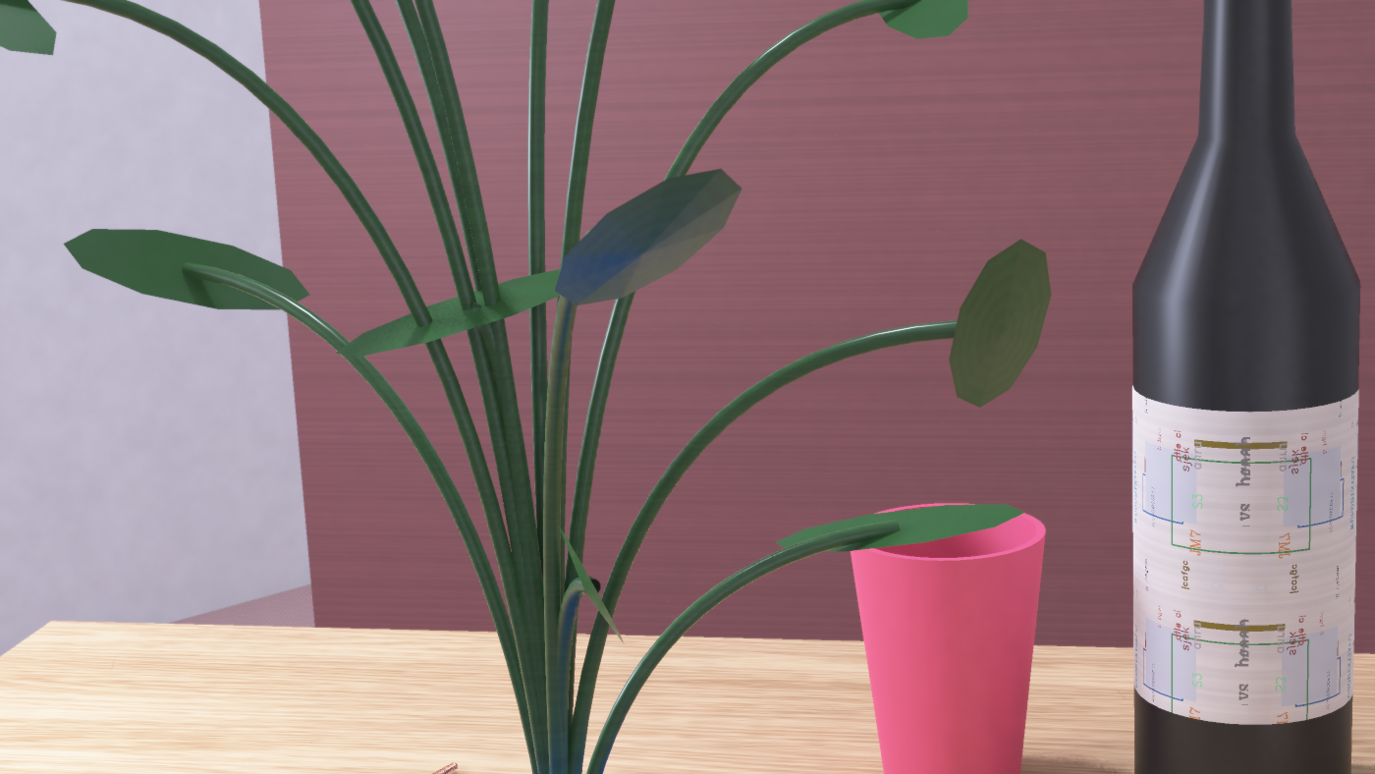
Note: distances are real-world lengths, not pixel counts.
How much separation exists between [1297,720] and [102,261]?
1.403 ft

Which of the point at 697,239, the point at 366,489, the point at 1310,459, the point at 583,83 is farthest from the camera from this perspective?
the point at 366,489

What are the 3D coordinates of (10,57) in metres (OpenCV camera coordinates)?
(-1.049, -0.511, 3.554)

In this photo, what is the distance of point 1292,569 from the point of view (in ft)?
2.528

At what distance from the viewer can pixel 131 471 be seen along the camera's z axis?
379.1 centimetres

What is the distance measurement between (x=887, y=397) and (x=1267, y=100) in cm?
58.9

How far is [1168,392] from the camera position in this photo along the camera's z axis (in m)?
0.772

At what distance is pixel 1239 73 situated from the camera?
2.480 feet

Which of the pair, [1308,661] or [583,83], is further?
[1308,661]

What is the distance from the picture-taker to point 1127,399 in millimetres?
1303

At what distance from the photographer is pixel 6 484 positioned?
365.1 cm

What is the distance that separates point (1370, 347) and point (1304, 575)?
53.1cm

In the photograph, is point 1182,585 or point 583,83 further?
point 1182,585

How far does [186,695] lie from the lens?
97.5 centimetres

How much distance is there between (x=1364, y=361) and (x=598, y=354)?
0.438 m

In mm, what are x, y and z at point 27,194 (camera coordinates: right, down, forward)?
(-1037, -302, 3605)

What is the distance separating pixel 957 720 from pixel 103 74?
10.125ft

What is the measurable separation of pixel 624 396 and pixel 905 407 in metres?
0.168

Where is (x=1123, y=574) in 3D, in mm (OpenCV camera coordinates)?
(252, 108, 1327)

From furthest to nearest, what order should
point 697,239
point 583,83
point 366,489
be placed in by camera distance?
point 366,489 > point 583,83 > point 697,239

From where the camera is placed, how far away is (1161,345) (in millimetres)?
771

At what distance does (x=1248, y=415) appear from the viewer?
0.758m

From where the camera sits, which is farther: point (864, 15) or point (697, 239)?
point (864, 15)
